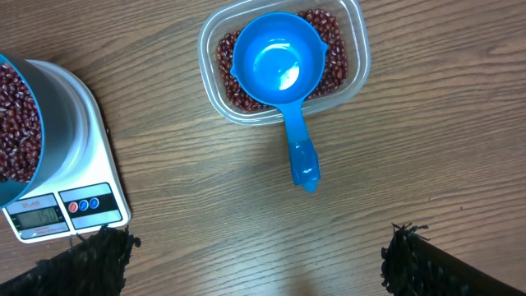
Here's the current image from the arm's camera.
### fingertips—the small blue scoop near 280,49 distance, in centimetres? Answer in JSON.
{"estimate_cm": 24.4}

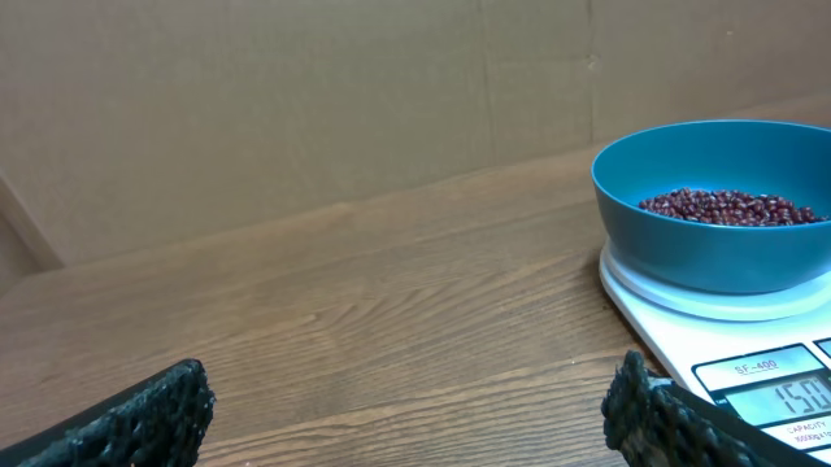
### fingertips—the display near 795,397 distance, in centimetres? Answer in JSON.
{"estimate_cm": 25.1}

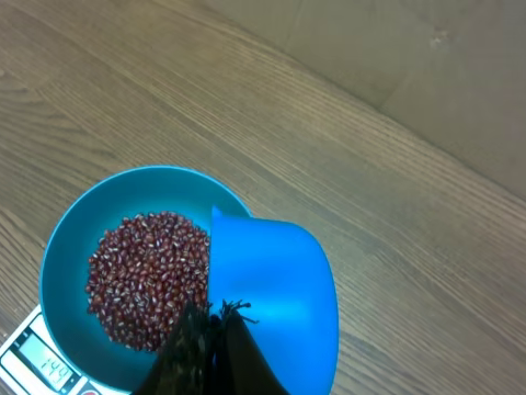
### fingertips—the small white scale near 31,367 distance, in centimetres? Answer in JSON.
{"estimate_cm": 29.3}

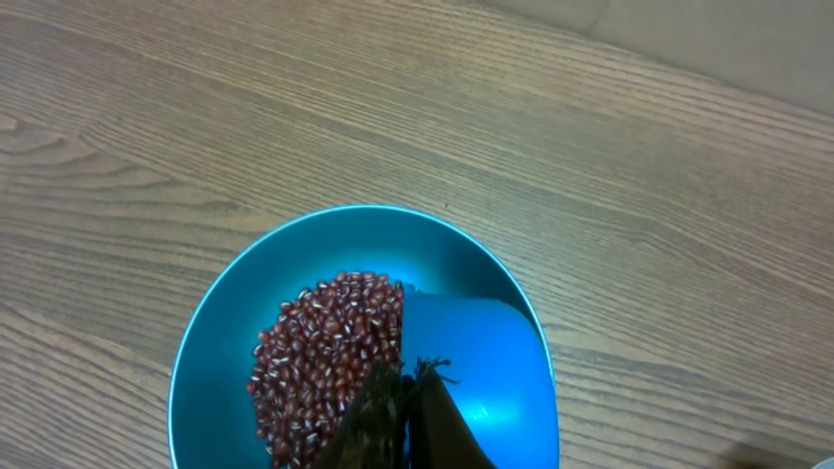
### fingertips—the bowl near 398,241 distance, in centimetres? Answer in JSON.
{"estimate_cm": 14.1}

